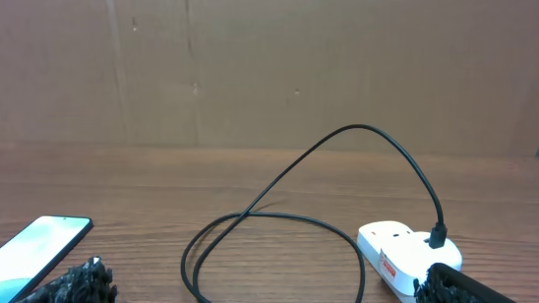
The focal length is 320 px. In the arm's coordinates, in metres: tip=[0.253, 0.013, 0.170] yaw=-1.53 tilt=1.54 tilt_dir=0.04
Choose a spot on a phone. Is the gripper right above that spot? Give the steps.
Phone: at (11, 272)
Spot straight below the gripper: below the image
Offset right in the image: about -0.268 m
Offset up in the image: about 0.171 m
Image right, in the arm's axes = (cos(yaw), sin(yaw)) = (cos(-1.53), sin(-1.53)) = (0.041, -0.999)
Image up, in the arm's axes = (-sin(yaw), cos(yaw)) = (0.999, 0.041)
Move = offset right * image right + offset up * image up = -0.268 * (0.041, -0.999) + 0.171 * (0.999, 0.041) = (0.160, 0.275) m
Goal = tip + move = (0.253, 0.013) + (0.160, 0.275) = (0.413, 0.288) m
Length of the move = sqrt(0.160^2 + 0.275^2) = 0.318 m
Lined up (within 0.02 m)? 0.318 >= 0.02, so no
